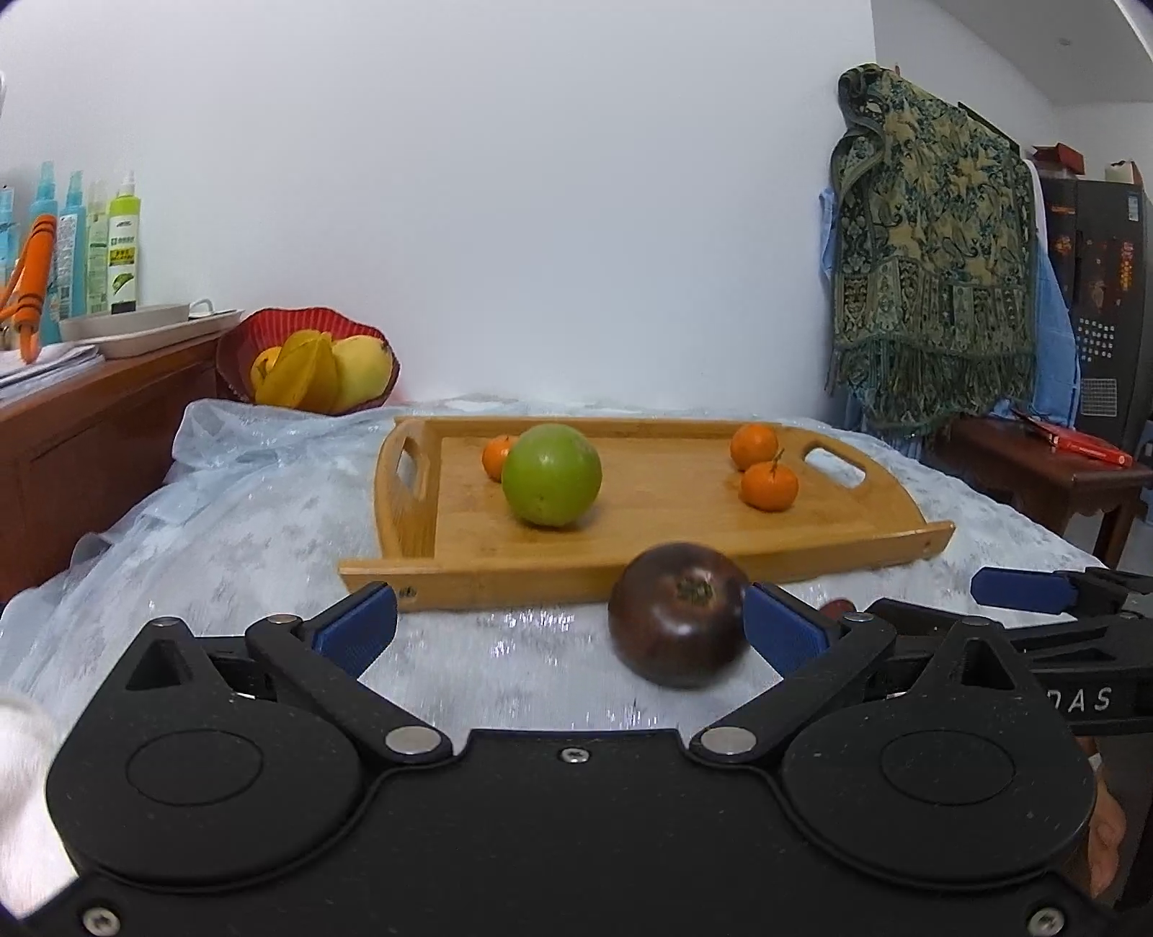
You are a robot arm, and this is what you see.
**Tell me how far into the scene the green round fruit near (552, 474) sits, measured from the camera. Use a full sentence.**
Seen from the camera, the green round fruit near (552, 474) lies at a depth of 29.5 cm.

**What's the grasp width for the green round fruit near (552, 474)? Use a full sentence.**
Measured across, the green round fruit near (552, 474) comes to 5.8 cm.

**What's the depth to the red bowl? Use a full sentence.**
In this image, the depth of the red bowl is roughly 47.2 cm.

**Tell me: the dark purple fruit near (678, 613) or the patterned cloth, which is nearer the camera? Use a full sentence.**
In the depth comparison of the dark purple fruit near (678, 613) and the patterned cloth, the closer one is the dark purple fruit.

**the depth at the wooden tray? Use a full sentence.**
The picture puts the wooden tray at a depth of 24.5 cm.

**Report the point-to-point distance between the patterned cloth near (929, 267) and the wooden tray near (529, 583). Use a full sentence.**
The patterned cloth and the wooden tray sit about 88.7 cm from each other.

